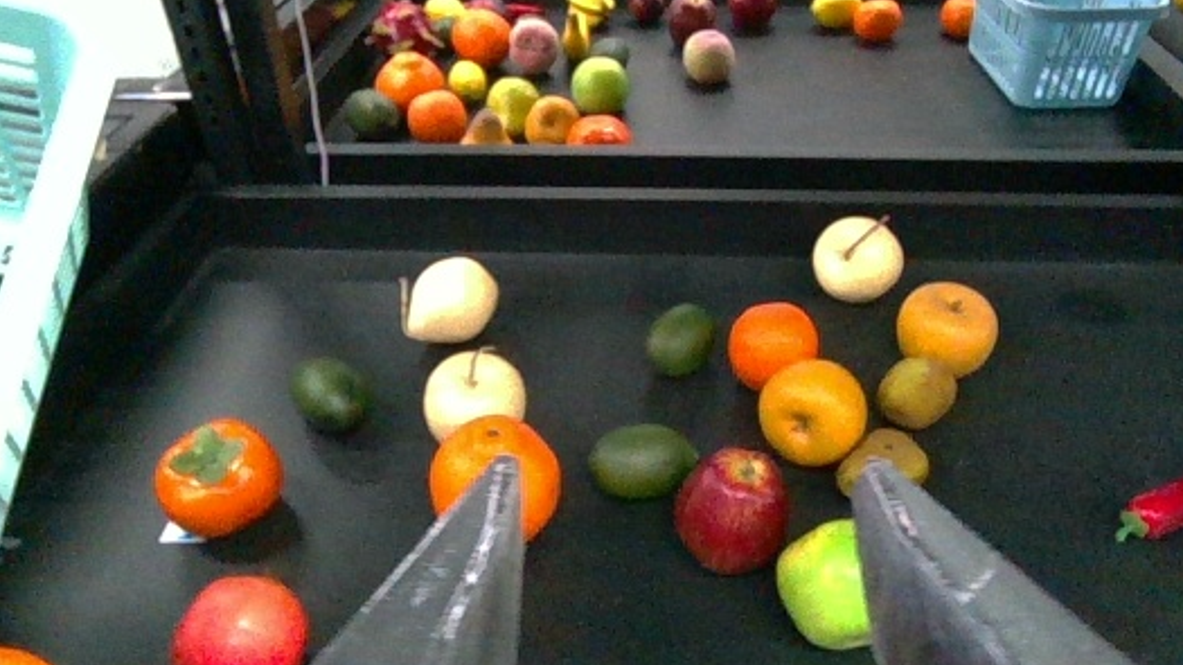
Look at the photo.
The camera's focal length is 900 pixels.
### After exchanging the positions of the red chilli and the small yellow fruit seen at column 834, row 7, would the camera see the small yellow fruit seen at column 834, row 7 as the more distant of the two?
no

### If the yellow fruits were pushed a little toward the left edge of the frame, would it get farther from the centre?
no

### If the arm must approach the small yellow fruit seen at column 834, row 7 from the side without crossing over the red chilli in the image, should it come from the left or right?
left

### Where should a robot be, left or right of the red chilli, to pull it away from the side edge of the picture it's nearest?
left

